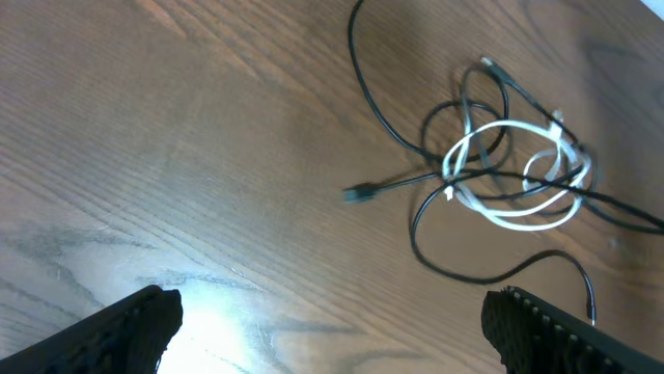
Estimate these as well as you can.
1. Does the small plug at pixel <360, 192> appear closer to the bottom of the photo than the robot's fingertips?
no
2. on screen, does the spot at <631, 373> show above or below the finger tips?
below
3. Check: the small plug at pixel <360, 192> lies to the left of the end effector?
no
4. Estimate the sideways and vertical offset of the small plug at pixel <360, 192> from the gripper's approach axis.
0.027 m to the right, then 0.086 m down
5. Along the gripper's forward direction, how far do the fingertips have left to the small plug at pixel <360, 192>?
0.240 m
